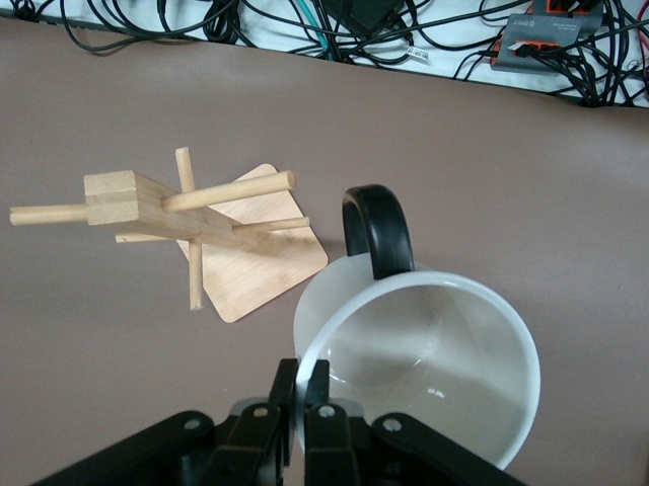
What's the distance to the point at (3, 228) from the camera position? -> That's 20.9 inches.
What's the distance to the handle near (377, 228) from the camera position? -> That's 5.6 inches.
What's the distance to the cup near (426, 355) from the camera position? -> That's 8.1 inches.
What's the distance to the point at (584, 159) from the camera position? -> That's 21.0 inches.
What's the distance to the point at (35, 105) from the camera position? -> That's 21.3 inches.
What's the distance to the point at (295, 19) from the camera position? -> That's 21.5 inches.
